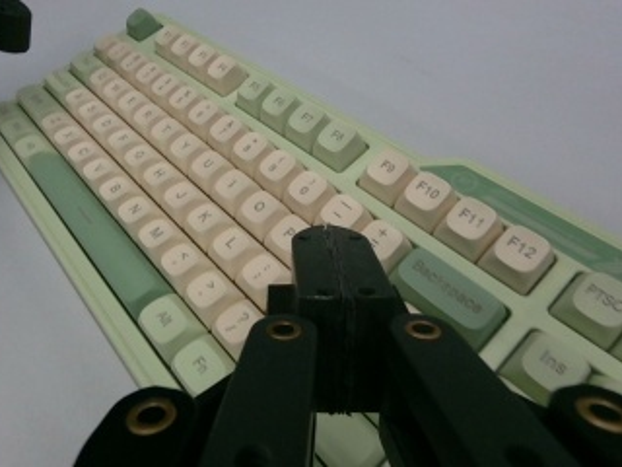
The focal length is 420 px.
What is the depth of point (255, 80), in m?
0.213
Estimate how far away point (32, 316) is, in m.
0.195
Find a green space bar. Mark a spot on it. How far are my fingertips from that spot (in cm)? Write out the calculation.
Where the fingertips would meet: at (322, 257), depth ≈ 11.2 cm
Green space bar: at (127, 271), depth ≈ 16.9 cm
Forward = object depth − fingertip depth = 16.9 − 11.2 = 5.7 cm
Right of the fingertips ≈ -7.3 cm
Down from the fingertips ≈ 0.9 cm
Total distance = √(forward² + right² + down²) = √(5.7² + (-7.3)² + 0.9²) = 9.3 cm
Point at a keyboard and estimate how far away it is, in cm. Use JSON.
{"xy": [173, 160], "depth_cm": 20.4}
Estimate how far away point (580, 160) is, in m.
0.204
